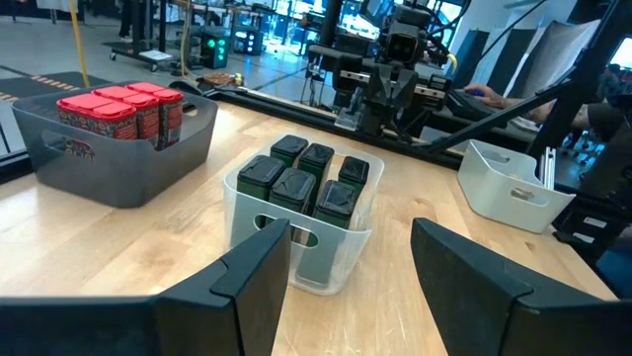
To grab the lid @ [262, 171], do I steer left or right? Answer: Left
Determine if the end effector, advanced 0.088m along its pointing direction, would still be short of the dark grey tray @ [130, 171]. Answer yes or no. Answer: Yes
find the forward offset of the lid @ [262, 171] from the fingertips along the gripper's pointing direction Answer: 18.6cm
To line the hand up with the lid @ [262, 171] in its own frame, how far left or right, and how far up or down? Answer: Left: 6.3cm, down: 3.7cm
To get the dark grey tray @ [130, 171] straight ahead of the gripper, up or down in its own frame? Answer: Down
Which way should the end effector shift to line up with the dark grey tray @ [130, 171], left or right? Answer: Left
